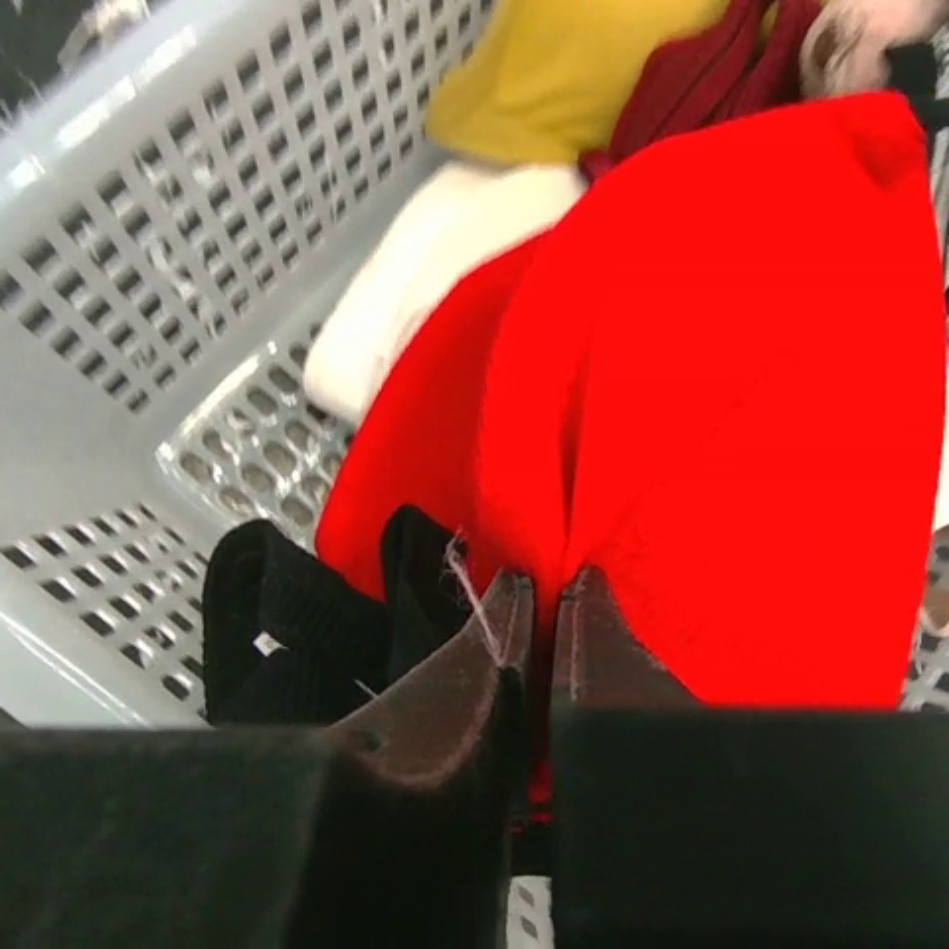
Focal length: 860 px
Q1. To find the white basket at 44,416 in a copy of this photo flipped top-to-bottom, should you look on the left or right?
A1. left

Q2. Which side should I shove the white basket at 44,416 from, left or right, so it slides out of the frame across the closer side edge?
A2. right

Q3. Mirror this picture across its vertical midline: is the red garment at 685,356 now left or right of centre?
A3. left

